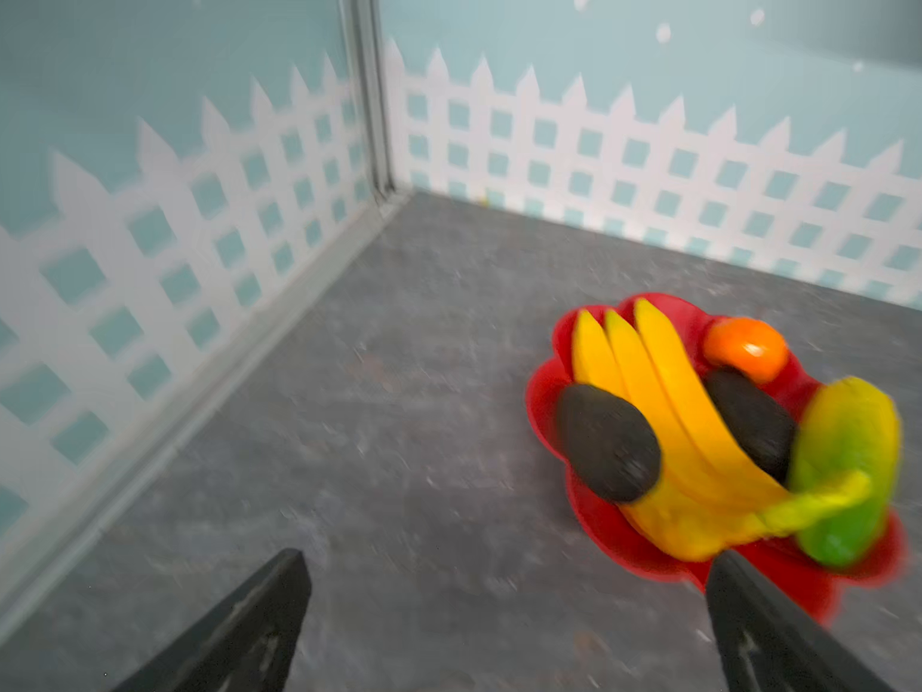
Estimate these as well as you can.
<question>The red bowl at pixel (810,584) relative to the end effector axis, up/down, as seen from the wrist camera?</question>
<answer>down: 12.9cm</answer>
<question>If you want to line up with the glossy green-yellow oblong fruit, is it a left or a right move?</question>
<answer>right</answer>
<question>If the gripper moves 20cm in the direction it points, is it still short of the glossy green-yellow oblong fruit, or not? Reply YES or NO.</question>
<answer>NO</answer>
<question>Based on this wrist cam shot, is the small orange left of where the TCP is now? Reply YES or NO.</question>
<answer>NO</answer>
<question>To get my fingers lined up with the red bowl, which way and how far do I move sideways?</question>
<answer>right: 17.7cm</answer>
